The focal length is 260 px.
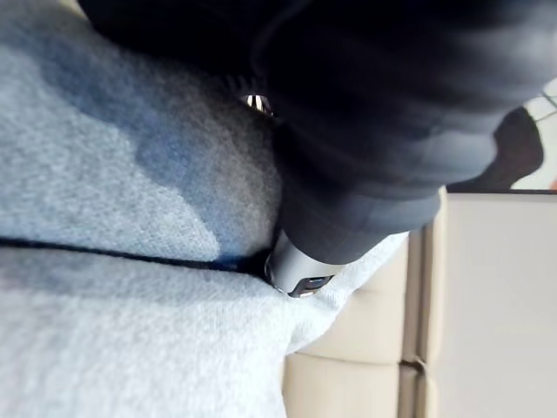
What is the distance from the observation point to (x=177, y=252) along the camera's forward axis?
6.4cm

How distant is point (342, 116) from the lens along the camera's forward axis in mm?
50

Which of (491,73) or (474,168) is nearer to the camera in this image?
(491,73)

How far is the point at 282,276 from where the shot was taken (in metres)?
0.079

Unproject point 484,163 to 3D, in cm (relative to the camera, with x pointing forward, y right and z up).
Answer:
(6.8, 5.2, 1.4)

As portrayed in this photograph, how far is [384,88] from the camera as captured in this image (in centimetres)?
4.9

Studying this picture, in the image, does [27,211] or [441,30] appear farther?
[27,211]

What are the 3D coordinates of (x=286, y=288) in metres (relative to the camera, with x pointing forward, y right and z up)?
(0.081, 0.000, -0.022)

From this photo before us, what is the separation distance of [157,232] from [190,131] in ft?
0.081

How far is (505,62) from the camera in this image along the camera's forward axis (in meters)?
0.038

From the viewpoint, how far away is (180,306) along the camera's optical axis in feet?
0.204

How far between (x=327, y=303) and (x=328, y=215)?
0.055 metres

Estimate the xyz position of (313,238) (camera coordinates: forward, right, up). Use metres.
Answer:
(0.076, 0.008, -0.006)

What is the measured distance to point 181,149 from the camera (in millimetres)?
60

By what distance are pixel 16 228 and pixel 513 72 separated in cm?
10.2

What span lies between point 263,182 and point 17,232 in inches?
2.31

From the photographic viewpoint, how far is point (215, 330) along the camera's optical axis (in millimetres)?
65

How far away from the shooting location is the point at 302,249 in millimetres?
78

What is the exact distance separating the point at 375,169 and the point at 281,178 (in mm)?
24

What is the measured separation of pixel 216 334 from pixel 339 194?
46 millimetres

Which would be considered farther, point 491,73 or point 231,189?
point 231,189
